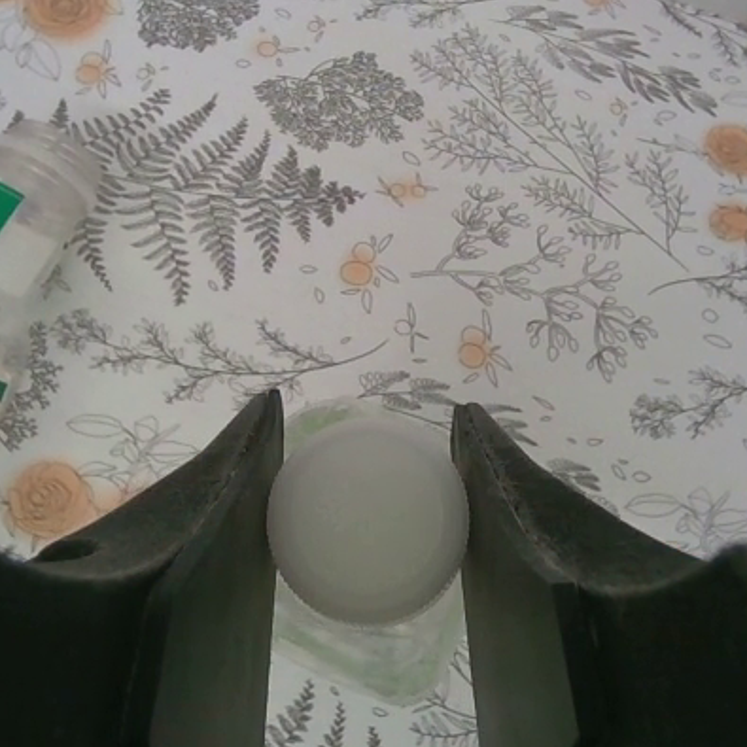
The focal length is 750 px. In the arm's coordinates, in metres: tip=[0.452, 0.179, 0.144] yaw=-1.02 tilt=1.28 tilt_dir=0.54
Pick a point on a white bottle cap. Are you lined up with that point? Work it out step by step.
White bottle cap: at (367, 519)
Spot straight below the gripper: (360, 521)
Gap right in the image ≈ -0.002 m
Gap up in the image ≈ -0.024 m
Image right, in the arm's axes = (cos(yaw), sin(yaw)) = (cos(-1.02), sin(-1.02)) = (0.523, -0.852)
Image up, in the arm's axes = (-sin(yaw), cos(yaw)) = (0.852, 0.523)
Move = gap right · image right + gap up · image up = -0.002 · (0.523, -0.852) + (-0.024) · (0.852, 0.523) = (-0.021, -0.011) m
Goal = tip + move = (0.452, 0.179) + (-0.021, -0.011) = (0.431, 0.168) m
Length of the move = √((-0.021)² + (-0.011)²) = 0.024 m
Lined up (within 0.02 m)? 0.024 ≥ 0.02, so no
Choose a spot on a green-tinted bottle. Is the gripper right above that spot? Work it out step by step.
Green-tinted bottle: at (364, 657)
Spot straight below the gripper: (360, 521)
Gap right in the image ≈ 0.002 m
Gap up in the image ≈ -0.046 m
Image right, in the arm's axes = (cos(yaw), sin(yaw)) = (cos(-1.02), sin(-1.02)) = (0.523, -0.852)
Image up, in the arm's axes = (-sin(yaw), cos(yaw)) = (0.852, 0.523)
Move = gap right · image right + gap up · image up = 0.002 · (0.523, -0.852) + (-0.046) · (0.852, 0.523) = (-0.038, -0.026) m
Goal = tip + move = (0.452, 0.179) + (-0.038, -0.026) = (0.414, 0.153) m
Length of the move = √((-0.038)² + (-0.026)²) = 0.046 m
Lined up (within 0.02 m)? 0.046 ≥ 0.02, so no
